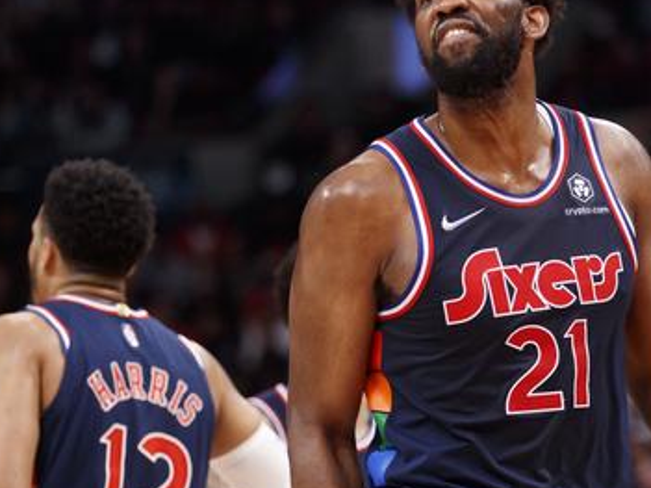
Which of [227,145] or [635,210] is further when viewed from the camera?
[227,145]

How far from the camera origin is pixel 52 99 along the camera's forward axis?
38425mm

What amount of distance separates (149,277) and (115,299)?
22.7 m

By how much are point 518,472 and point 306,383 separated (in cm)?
43

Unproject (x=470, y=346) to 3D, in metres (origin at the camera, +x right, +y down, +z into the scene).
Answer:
(0.27, 0.19, 7.05)

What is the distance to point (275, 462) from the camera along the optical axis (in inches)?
385

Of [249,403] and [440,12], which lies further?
[249,403]

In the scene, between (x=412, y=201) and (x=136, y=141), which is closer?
(x=412, y=201)

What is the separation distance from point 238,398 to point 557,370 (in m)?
2.83

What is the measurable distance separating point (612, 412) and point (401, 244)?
590 millimetres

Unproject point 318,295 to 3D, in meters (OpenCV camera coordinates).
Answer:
(-0.01, 0.10, 7.04)

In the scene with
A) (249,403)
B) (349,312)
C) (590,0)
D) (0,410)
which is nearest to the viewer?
(349,312)

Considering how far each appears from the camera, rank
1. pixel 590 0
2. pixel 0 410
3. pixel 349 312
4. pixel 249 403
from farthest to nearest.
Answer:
pixel 590 0, pixel 249 403, pixel 0 410, pixel 349 312

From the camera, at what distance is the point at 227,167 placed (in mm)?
36766

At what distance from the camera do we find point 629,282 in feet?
24.3

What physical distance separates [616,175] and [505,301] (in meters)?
0.68

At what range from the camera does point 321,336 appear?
706cm

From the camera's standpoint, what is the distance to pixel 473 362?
7.07m

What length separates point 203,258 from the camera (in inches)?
1253

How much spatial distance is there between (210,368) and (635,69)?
24471 mm

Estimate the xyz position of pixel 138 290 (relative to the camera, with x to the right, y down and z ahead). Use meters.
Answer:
(-1.58, 0.39, 31.74)

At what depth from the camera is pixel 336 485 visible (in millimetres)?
7059

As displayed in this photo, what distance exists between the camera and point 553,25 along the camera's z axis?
776 cm
